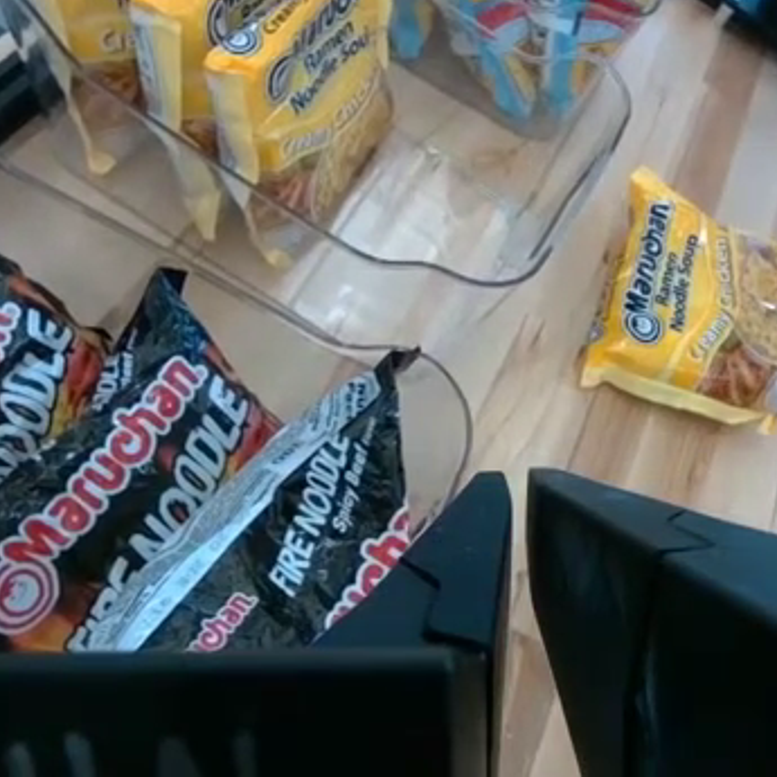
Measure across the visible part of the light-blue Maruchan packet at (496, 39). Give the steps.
Real span ≈ 4.7 cm
Edge pixels: (454, 47), (530, 34)
Span in pixels = √((530 − 454)² + (47 − 34)²) = 77 px
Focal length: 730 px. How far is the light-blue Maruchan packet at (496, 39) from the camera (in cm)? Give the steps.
Depth = focal length × real span / span in pixels = 730 × 4.7 / 77 = 44.6 cm
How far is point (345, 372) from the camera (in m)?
0.364
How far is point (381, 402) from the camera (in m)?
0.206
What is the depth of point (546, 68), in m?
0.449
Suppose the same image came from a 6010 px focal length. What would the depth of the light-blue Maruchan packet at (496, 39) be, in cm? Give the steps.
Depth = focal length × real span / span in pixels = 6010 × 4.7 / 77 = 366.8 cm
